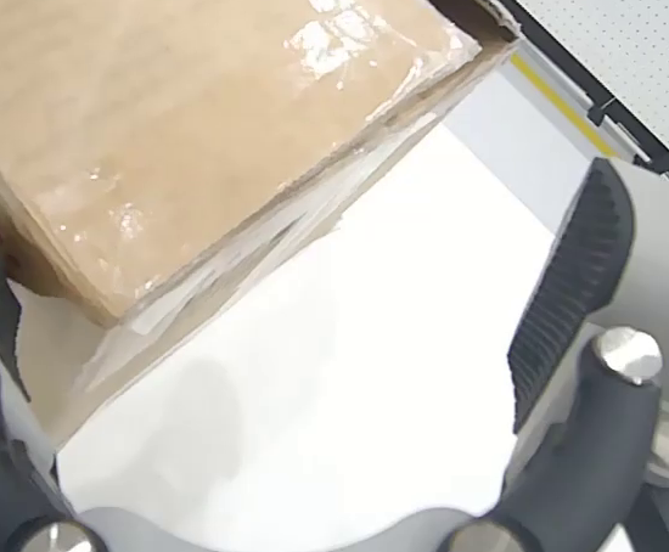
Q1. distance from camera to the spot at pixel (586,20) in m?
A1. 2.173 m.

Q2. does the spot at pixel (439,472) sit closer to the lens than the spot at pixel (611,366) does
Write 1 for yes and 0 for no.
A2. 0

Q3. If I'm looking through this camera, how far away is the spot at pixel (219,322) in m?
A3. 0.326 m.

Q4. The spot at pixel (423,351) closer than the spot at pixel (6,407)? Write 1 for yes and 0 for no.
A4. 0

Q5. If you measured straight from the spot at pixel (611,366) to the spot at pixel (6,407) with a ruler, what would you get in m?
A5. 0.082 m.

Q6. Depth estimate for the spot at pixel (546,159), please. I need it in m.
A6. 1.954 m.

